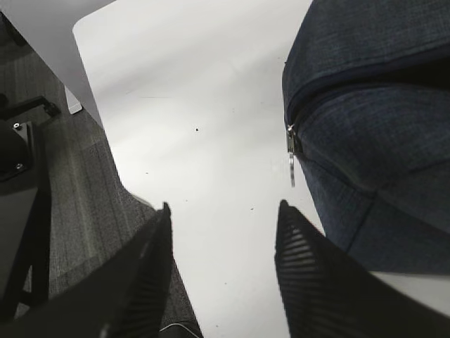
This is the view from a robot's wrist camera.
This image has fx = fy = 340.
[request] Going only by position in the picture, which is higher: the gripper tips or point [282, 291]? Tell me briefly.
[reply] In the picture, the gripper tips appear higher than point [282, 291].
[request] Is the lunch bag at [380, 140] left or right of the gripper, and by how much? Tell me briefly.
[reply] Roughly 2.8 inches right for the lunch bag at [380, 140].
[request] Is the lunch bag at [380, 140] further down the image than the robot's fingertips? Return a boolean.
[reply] False.
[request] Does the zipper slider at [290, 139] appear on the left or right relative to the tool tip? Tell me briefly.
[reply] Going by the photo, right.
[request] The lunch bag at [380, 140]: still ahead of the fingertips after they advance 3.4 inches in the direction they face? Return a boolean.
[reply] false
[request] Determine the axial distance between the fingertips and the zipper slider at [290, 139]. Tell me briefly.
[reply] Around 4.0 inches to go.
